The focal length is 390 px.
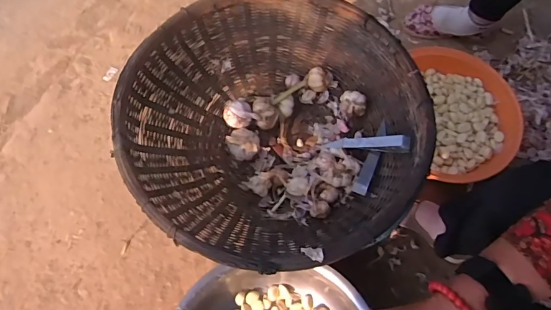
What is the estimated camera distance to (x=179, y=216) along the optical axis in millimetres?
536

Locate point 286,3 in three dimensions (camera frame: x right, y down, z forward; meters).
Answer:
(0.018, -0.251, 0.645)

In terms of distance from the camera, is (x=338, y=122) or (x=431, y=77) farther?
(x=431, y=77)

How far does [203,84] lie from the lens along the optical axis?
0.662 metres

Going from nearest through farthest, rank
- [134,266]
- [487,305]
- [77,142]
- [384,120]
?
1. [487,305]
2. [384,120]
3. [134,266]
4. [77,142]

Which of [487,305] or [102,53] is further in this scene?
[102,53]

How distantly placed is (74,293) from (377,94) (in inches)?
28.58

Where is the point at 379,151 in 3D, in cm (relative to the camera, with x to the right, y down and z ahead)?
(15.6, -0.5, 58.5)

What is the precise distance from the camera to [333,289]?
0.732 m

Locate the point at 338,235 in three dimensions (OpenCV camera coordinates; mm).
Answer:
(85, 109, 528)

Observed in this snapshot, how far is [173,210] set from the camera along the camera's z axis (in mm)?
536

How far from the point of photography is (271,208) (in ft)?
1.911

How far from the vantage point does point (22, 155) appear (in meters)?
1.041

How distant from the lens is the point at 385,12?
106.2 cm

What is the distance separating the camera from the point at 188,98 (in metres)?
0.650

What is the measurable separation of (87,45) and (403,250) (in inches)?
43.03

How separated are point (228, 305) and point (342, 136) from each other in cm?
39.2

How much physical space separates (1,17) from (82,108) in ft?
1.770

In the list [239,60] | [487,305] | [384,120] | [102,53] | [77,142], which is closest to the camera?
[487,305]

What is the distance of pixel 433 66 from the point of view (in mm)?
875

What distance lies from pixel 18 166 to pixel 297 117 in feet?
2.638

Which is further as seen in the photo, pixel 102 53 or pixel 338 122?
pixel 102 53

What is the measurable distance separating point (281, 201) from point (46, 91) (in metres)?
0.918
